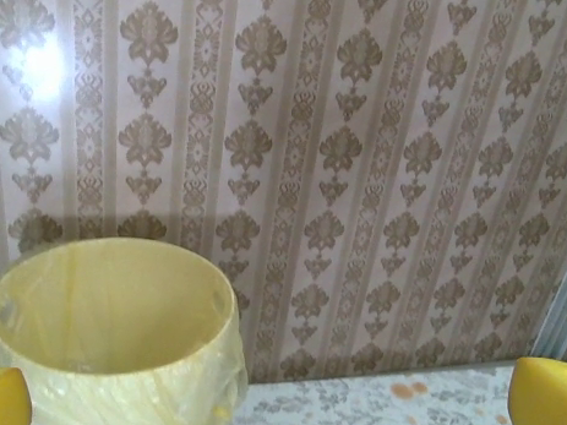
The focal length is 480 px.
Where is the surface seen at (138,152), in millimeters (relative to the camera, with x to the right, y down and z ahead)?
(-193, -80, 624)

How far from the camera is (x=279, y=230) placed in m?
0.74

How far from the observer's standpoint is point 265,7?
23.44 inches

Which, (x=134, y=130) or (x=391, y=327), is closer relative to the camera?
(x=134, y=130)

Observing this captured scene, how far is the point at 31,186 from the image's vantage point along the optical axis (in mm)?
600

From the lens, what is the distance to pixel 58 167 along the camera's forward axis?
60.0cm

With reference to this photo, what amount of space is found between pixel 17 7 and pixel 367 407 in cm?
78.8

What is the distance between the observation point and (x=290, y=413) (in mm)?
794

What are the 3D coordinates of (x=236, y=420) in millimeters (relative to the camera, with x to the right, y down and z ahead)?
(-75, 333, 758)

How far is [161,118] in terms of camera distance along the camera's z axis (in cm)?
61.4

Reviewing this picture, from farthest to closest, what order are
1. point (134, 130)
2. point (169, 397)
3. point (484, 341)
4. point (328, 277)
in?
point (484, 341), point (328, 277), point (134, 130), point (169, 397)

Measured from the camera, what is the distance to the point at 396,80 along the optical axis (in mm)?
692

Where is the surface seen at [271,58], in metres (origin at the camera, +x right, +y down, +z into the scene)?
(-0.017, -0.202, 0.624)

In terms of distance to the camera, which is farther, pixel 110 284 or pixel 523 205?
pixel 523 205

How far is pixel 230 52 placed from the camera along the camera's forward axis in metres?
0.61

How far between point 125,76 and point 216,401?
39.6cm

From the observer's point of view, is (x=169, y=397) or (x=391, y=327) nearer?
(x=169, y=397)

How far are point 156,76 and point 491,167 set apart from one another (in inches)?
22.09

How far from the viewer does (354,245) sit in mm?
798

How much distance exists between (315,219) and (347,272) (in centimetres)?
12.5

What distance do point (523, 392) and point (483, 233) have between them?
0.84 meters

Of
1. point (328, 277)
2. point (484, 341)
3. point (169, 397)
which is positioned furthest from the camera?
point (484, 341)

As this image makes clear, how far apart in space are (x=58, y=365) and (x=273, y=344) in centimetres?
35.8
